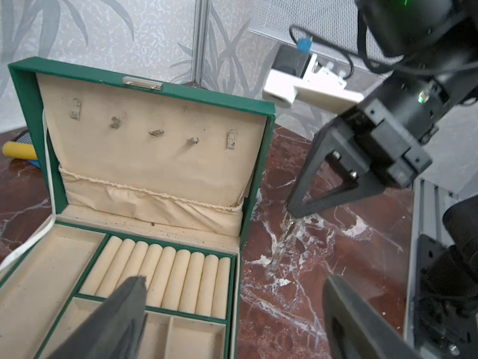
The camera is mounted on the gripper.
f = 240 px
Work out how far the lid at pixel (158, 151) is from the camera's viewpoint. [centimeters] approximately 28.7 cm
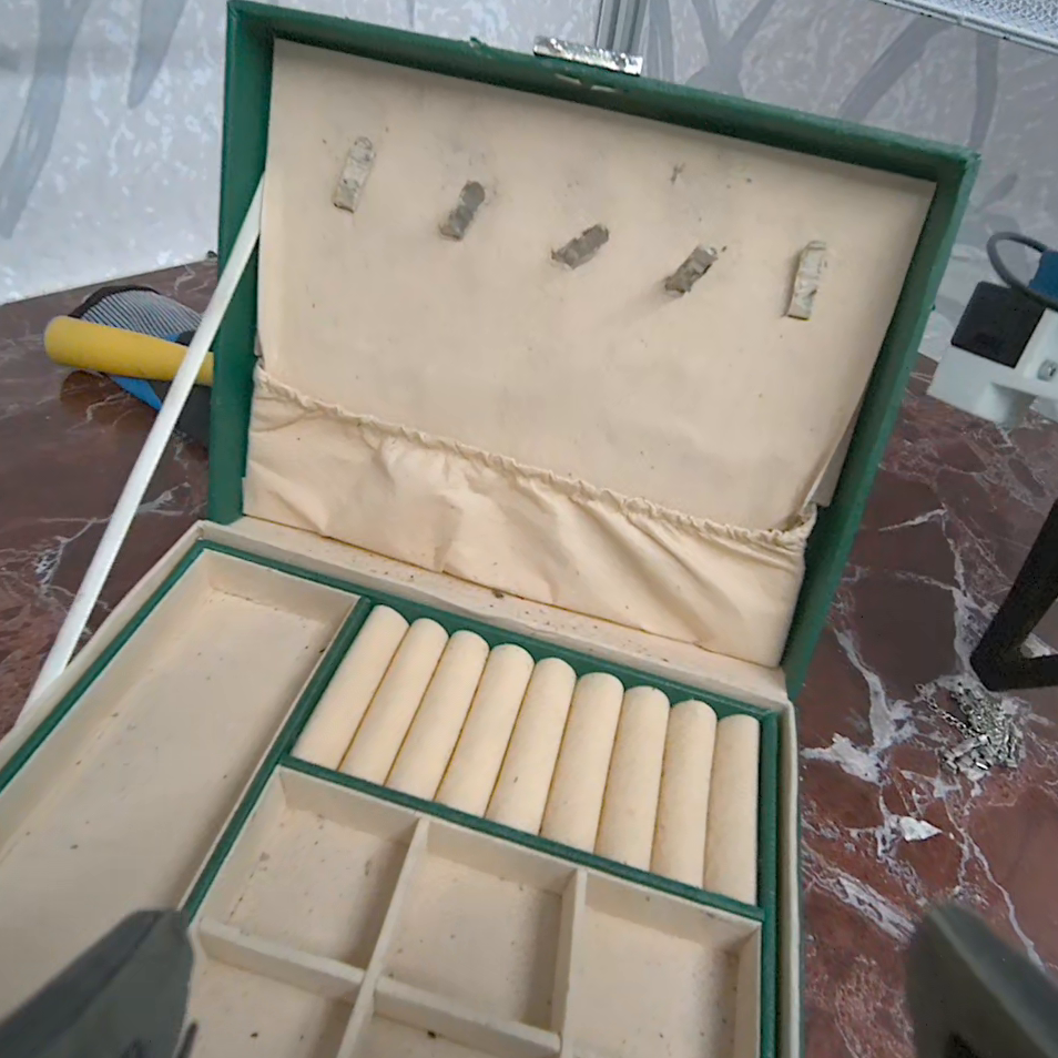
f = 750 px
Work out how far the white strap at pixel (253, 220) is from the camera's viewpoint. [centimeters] approximately 26.2 cm
